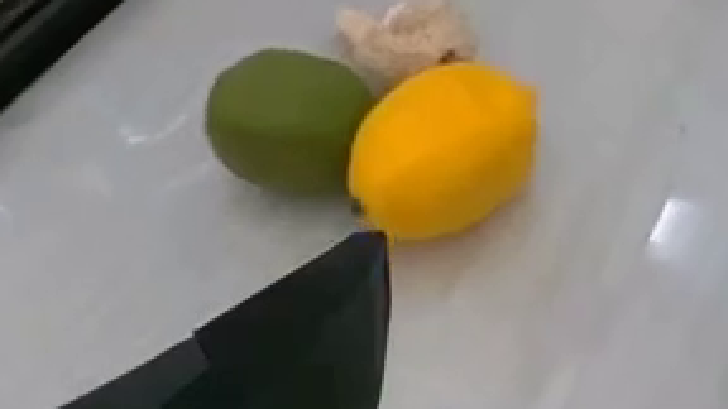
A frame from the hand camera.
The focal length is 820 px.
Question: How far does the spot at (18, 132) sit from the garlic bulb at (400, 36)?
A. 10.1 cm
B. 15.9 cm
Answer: B

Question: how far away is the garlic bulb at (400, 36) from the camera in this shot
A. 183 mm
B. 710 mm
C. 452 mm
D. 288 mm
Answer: D

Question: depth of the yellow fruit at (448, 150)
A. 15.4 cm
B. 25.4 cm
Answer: B

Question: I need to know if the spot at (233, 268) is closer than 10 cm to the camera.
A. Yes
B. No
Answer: B

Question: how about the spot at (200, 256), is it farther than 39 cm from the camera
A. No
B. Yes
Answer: A

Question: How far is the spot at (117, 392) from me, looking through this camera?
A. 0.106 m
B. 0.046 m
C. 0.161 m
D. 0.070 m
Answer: D

